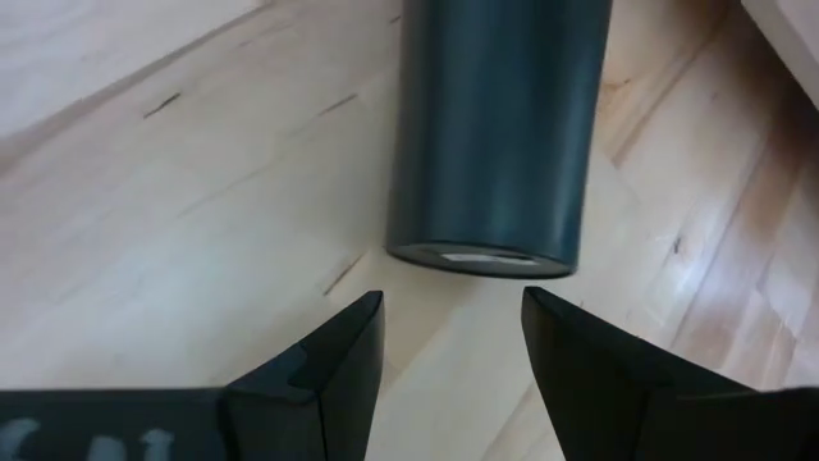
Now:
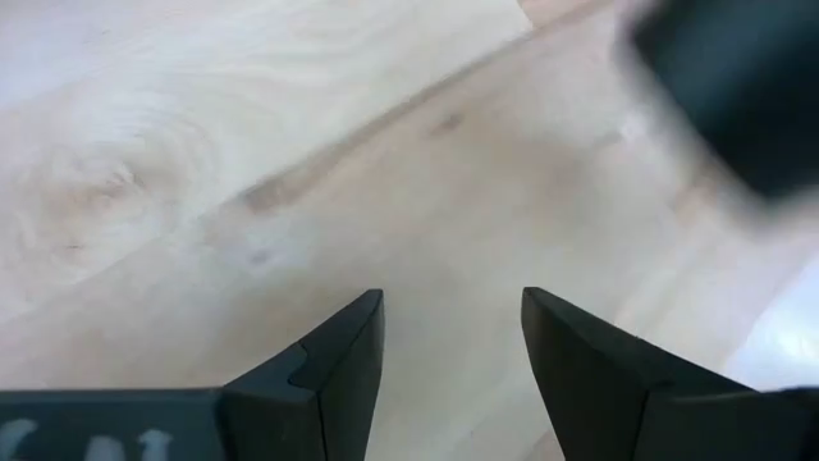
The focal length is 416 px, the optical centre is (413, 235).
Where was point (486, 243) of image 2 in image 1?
[220, 208]
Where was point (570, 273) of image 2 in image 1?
[314, 225]
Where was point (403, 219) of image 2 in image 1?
[122, 195]
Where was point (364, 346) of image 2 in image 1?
on the gripper
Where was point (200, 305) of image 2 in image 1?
out of view
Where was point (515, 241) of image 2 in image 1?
[251, 202]
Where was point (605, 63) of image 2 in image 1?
[342, 31]
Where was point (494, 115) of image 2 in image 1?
[221, 88]
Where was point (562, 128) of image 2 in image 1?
[297, 94]
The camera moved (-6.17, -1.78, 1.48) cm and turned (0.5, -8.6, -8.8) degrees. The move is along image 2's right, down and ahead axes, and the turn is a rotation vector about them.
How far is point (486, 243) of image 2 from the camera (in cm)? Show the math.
Same point in image 1: (220, 208)
Lens distortion: small
Corrected for the turn = (220, 208) rotated by (-0.5, 8.6, 8.8) degrees = (297, 190)
Disparity in x = 297 - 486 = -189 px
Pixels from centre = 297 - 413 = -116 px
Depth = (focal length · move right - pixels from centre · move ahead) / disparity = (416 · (-6.17) - (-116) · 1.48) / (-189) = (-2566.72 - (-171.68)) / (-189) = -2395.04 / (-189) = 12.7 cm
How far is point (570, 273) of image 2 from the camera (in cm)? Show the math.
Same point in image 1: (314, 225)
Lens distortion: small
Corrected for the turn = (314, 225) rotated by (-0.5, 8.6, 8.8) degrees = (380, 219)
Disparity in x = 380 - 570 = -190 px
Pixels from centre = 380 - 413 = -33 px
Depth = (focal length · move right - pixels from centre · move ahead) / disparity = (416 · (-6.17) - (-33) · 1.48) / (-190) = (-2566.72 - (-48.84)) / (-190) = -2517.88 / (-190) = 13.3 cm
